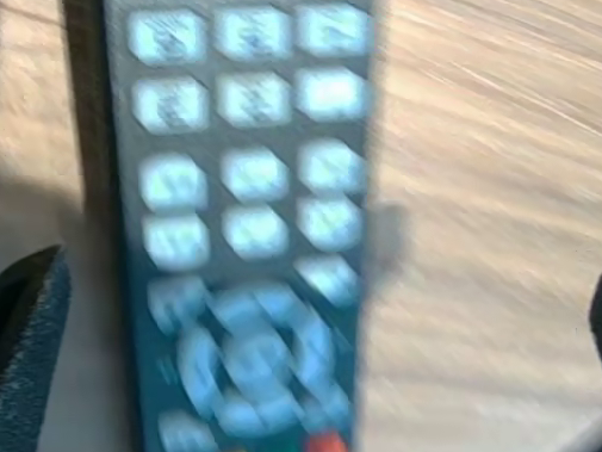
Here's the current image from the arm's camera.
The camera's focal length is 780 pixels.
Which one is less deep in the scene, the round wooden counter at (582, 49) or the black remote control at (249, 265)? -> black remote control
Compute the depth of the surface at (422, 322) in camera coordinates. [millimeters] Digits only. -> 226
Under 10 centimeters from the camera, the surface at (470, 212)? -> no
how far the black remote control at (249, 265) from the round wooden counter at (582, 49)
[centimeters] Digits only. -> 11.7
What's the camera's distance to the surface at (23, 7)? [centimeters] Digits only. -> 15.2
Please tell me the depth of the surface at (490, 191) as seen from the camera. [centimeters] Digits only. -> 22.4
